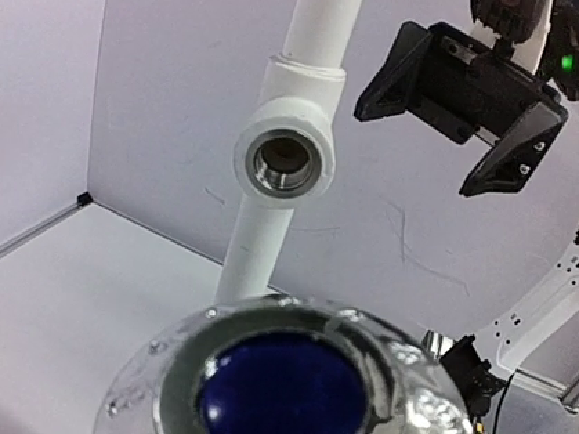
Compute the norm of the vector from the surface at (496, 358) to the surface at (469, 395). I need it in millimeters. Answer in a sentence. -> The distance of the surface at (496, 358) from the surface at (469, 395) is about 65 millimeters.
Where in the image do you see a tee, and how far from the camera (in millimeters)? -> (283, 163), 182 millimeters
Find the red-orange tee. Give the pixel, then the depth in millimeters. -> There isn't a red-orange tee in this view.
